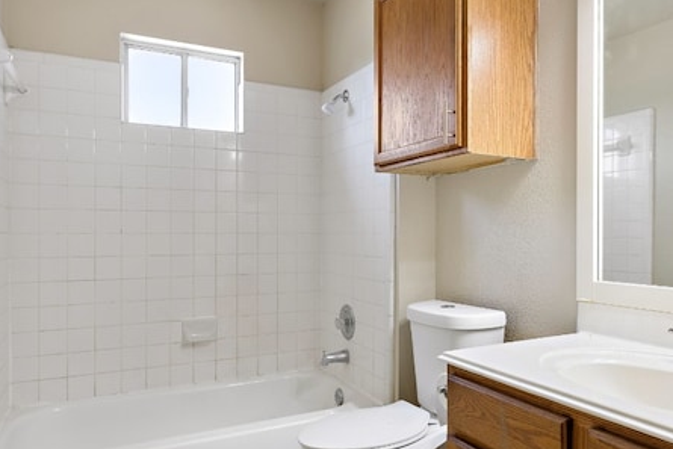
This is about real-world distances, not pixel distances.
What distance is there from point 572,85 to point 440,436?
4.27 ft

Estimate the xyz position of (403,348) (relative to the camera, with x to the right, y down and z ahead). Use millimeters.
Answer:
(313, 578, 2220)

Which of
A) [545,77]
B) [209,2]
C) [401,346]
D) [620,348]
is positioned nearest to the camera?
[620,348]

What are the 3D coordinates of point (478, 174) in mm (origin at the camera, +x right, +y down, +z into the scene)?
(590, -204, 1973)

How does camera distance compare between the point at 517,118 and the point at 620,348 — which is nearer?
the point at 620,348

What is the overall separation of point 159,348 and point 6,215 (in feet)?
3.12

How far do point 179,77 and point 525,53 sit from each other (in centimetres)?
199

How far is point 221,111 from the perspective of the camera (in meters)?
2.98

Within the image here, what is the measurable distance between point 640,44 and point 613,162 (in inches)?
13.9

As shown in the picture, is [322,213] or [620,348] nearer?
[620,348]

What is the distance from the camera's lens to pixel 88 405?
8.23 ft

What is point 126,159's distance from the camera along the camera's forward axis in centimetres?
268

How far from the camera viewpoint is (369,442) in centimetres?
161

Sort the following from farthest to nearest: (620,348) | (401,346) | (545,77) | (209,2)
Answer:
(209,2) → (401,346) → (545,77) → (620,348)

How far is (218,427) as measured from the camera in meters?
2.69

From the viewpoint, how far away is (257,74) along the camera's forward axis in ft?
9.69

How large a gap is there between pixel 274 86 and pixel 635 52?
2033mm

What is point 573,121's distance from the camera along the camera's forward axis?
1.54 meters

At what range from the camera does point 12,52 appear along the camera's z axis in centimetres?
247

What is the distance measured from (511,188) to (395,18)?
31.7 inches

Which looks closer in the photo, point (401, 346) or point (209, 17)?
point (401, 346)

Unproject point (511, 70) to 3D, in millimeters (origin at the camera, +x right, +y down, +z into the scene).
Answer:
(598, -522, 1628)

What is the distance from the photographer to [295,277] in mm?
2995
